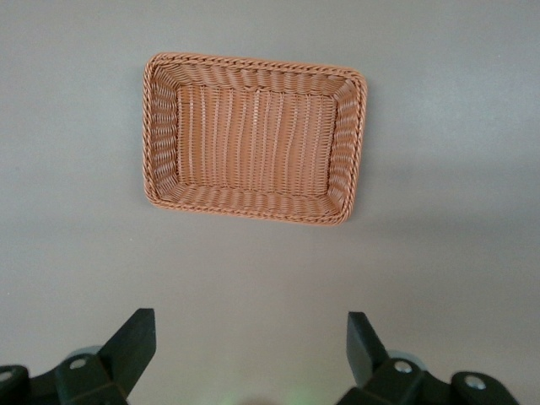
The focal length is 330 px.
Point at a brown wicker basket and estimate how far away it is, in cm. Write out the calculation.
Position in the image: (254, 134)
Edges: (143, 129), (361, 148)
Apparent size = sqrt((361 - 143)^2 + (148 - 129)^2) = 219 px
True size ≈ 34.6 cm
Distance = focal length * true size / apparent size = 330 * 34.6 / 219 = 52.1 cm
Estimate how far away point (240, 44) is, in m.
0.541
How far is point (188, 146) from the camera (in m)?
0.578
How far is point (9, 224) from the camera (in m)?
0.628
